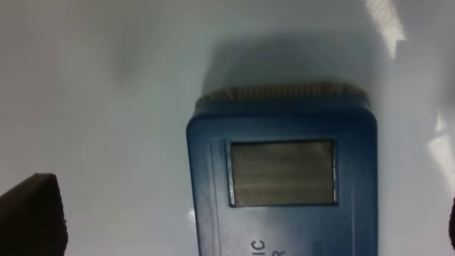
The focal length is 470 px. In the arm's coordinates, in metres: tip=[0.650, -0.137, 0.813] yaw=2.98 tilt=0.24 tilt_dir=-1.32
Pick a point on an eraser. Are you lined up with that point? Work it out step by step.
Eraser: at (284, 182)
Going straight down, the gripper lands at: (260, 184)
Error right in the image ≈ 0.007 m
Error up in the image ≈ 0.001 m
Image right, in the arm's axes = (cos(yaw), sin(yaw)) = (cos(2.98), sin(2.98)) = (-0.987, 0.161)
Image up, in the arm's axes = (-sin(yaw), cos(yaw)) = (-0.161, -0.987)
Move = error right * image right + error up * image up = 0.007 * (-0.987, 0.161) + 0.001 * (-0.161, -0.987) = (-0.007, 0.000) m
Target = tip + move = (0.650, -0.137) + (-0.007, 0.000) = (0.643, -0.137) m
Distance to move = sqrt((-0.007)^2 + 0.000^2) = 0.007 m
Lined up (within 0.02 m)? 0.007 < 0.02, so yes
